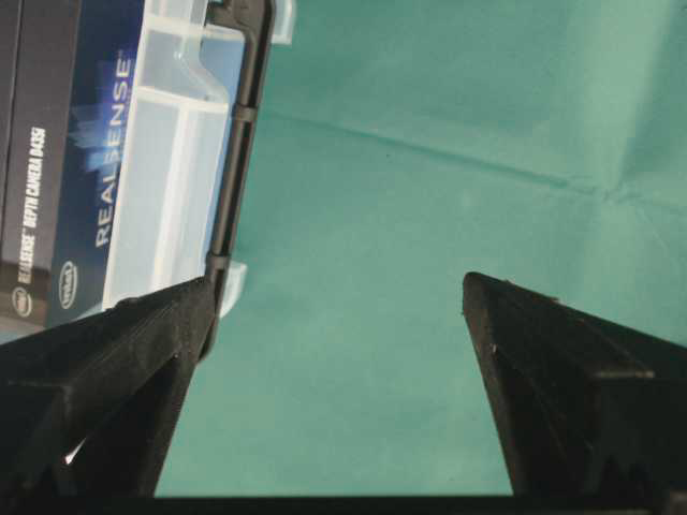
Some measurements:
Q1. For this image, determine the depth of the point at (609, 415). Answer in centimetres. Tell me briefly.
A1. I'd estimate 8.9 centimeters.

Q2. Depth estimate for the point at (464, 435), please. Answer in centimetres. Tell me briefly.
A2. Depth: 39.5 centimeters.

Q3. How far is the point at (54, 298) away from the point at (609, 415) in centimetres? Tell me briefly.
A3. ~23.9 centimeters

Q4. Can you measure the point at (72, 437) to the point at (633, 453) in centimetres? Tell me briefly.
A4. Around 7.3 centimeters, point to point.

